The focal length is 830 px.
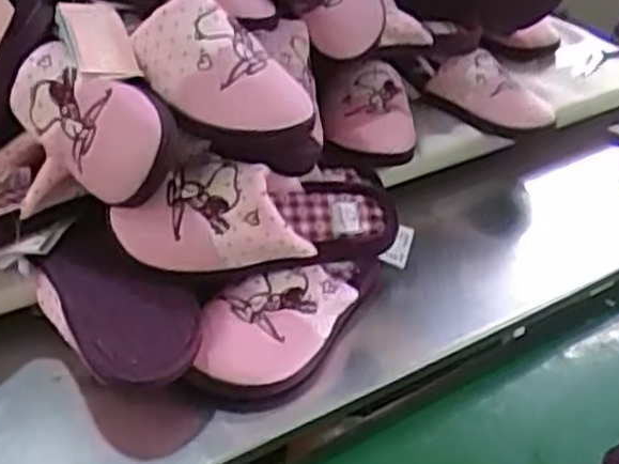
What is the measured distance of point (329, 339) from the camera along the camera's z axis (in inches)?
28.25

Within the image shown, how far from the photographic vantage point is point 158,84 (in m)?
0.71

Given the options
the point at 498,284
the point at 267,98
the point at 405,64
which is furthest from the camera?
the point at 405,64

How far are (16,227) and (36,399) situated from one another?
0.15m

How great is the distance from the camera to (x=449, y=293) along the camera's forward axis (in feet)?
2.75

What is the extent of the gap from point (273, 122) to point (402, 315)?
265 mm

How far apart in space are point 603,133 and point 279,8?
41.8 cm

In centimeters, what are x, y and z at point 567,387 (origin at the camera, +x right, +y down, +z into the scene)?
(23.3, 14.1, 74.6)

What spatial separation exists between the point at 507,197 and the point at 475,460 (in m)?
0.38

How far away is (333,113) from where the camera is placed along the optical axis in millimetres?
863

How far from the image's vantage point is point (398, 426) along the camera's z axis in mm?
708

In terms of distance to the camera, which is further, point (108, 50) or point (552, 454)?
point (108, 50)

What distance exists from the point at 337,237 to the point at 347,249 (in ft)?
0.05

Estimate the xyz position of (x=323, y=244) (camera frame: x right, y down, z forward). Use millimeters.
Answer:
(12, 10, 705)

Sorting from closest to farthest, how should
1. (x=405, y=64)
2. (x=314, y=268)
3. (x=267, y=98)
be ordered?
(x=267, y=98)
(x=314, y=268)
(x=405, y=64)

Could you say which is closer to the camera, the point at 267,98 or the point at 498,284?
the point at 267,98

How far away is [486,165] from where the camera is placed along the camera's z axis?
0.93m

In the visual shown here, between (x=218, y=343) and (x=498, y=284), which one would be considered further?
(x=498, y=284)

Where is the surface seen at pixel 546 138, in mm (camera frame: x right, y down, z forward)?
(265, -105, 923)

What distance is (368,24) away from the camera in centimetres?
79.8

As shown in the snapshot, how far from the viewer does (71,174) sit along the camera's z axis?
2.416ft

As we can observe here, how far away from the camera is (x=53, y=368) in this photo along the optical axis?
2.373 ft

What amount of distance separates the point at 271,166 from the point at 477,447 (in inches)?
11.34
